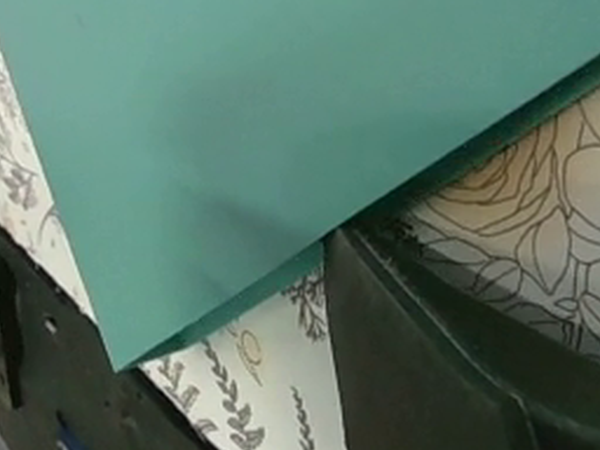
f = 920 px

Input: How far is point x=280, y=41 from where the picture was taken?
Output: 15.0 centimetres
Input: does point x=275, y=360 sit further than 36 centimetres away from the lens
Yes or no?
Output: no
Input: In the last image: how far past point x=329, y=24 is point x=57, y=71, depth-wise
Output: 7.8 centimetres
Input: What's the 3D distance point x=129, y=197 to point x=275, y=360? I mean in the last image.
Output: 4.8 centimetres
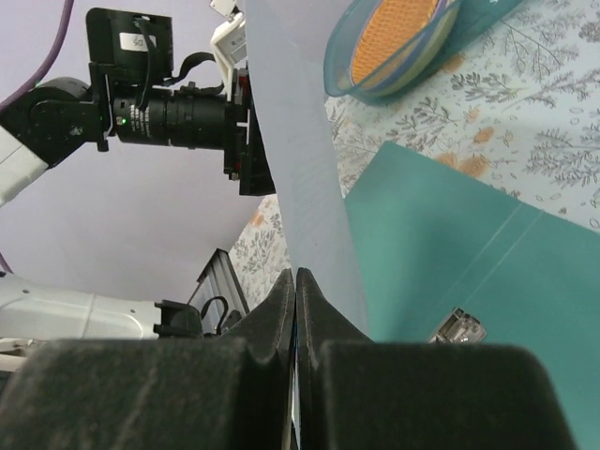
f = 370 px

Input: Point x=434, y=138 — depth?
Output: 44.2 centimetres
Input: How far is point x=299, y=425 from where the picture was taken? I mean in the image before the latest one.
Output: 19.5 centimetres
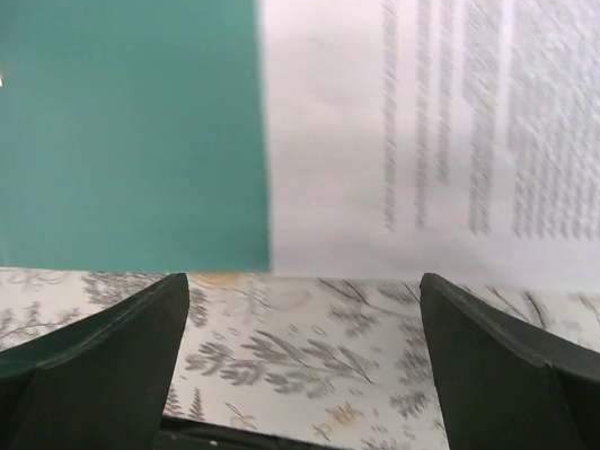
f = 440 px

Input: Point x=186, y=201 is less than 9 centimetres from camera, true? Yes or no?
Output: no
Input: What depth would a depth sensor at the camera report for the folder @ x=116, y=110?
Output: 22.5 centimetres
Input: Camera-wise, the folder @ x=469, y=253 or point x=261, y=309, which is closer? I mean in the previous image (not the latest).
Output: point x=261, y=309
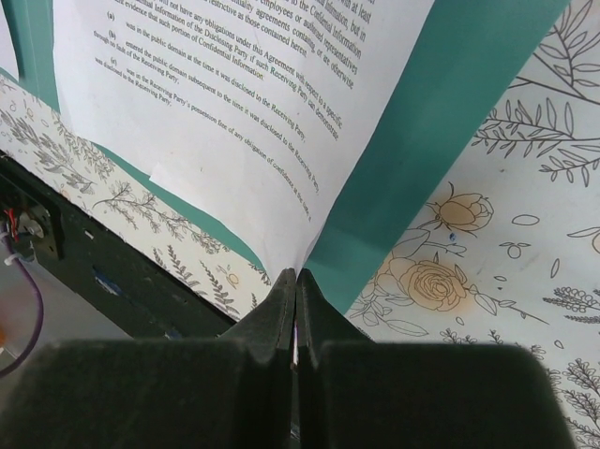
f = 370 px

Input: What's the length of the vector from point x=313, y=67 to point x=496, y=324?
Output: 13.1 centimetres
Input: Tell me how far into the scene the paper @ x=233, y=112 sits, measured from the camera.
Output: 17.2 centimetres
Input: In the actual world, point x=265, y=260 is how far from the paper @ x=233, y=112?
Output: 7.7 centimetres
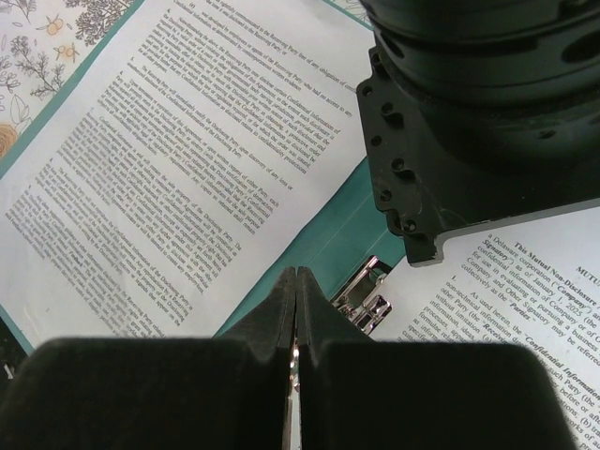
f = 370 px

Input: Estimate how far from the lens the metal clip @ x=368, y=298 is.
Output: 20.4 centimetres
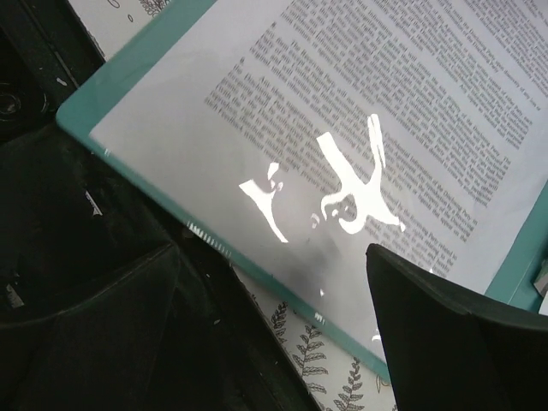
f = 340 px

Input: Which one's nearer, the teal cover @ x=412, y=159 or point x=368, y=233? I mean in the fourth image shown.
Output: the teal cover @ x=412, y=159
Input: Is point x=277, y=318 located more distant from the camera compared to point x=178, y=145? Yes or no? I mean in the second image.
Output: no
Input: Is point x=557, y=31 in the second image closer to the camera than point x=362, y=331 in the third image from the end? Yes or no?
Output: no
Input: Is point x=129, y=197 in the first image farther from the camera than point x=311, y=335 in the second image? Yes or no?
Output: yes
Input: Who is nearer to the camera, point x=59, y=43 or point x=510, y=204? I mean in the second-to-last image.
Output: point x=510, y=204
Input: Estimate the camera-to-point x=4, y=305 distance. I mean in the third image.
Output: 28.9 centimetres
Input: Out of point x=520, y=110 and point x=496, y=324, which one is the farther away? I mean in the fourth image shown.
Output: point x=496, y=324
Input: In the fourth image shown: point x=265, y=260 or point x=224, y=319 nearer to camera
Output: point x=265, y=260
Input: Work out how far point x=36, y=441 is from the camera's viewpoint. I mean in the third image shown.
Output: 6.8 centimetres
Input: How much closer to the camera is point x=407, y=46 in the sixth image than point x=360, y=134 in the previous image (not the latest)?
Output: 3.0 centimetres
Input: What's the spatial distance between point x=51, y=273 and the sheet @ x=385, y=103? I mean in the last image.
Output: 18.2 centimetres
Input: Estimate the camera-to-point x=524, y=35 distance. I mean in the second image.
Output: 39.9 centimetres
